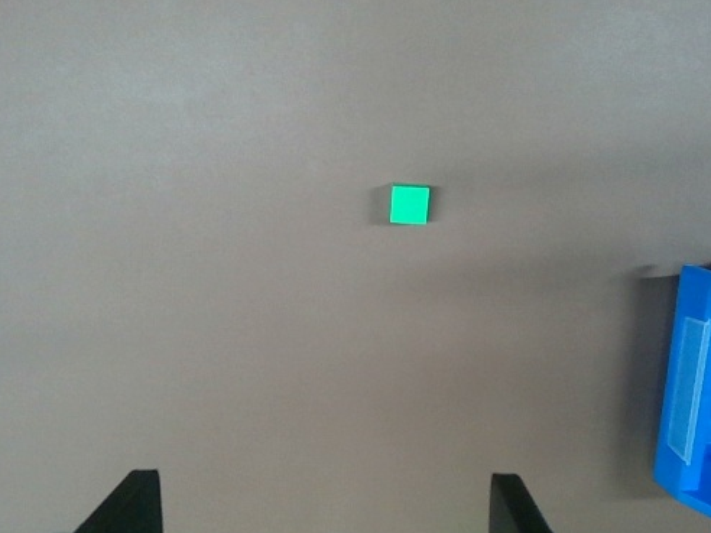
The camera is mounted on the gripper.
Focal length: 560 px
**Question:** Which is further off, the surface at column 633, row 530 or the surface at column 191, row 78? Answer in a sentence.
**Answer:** Seen from the camera, of the surface at column 633, row 530 and the surface at column 191, row 78 the further one is the surface at column 633, row 530.

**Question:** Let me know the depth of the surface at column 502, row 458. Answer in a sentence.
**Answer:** From the viewpoint of this photo, the surface at column 502, row 458 is 63.2 cm away.

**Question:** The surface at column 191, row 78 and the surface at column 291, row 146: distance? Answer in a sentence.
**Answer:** The segment joining the surface at column 191, row 78 and the surface at column 291, row 146 has a length of 11.4 cm.

